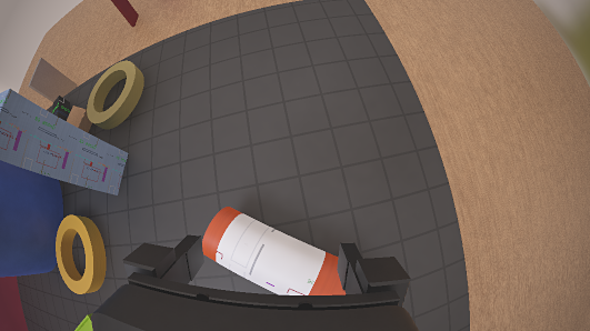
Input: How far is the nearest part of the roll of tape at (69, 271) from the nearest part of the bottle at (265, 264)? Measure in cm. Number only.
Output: 18
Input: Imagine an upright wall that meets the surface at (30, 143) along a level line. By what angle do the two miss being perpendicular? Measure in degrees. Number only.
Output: 90
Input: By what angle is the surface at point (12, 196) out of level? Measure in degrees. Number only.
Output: 88
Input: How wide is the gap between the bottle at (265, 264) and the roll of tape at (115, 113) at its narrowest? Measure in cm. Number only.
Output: 22
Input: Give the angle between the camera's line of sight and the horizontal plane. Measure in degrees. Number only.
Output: 74
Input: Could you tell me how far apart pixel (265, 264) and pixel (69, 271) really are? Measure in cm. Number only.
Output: 32
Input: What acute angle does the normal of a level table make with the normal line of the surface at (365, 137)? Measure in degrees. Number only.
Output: 0
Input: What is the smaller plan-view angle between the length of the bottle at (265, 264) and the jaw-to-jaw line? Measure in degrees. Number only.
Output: 23
